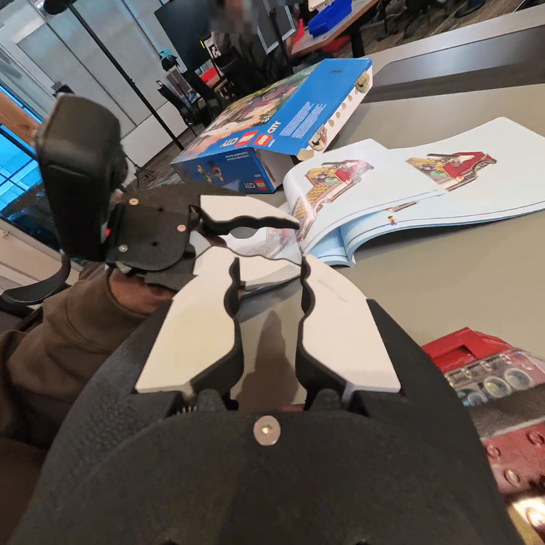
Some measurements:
camera to pixel <196, 259> distance pls
(in mm) Leave out the unit.
176
Pixel <466, 180> is how far from the camera, in mm? Leave out the unit.
198
Compare the depth of pixel <539, 306> and pixel <186, 403>. Which is farther?
pixel <539, 306>
Is pixel <202, 372> located more distant from the camera compared to pixel <193, 53>?
no
how far is it pixel <539, 306> to pixel <186, 403>
(in mm) Leave out the unit.
193
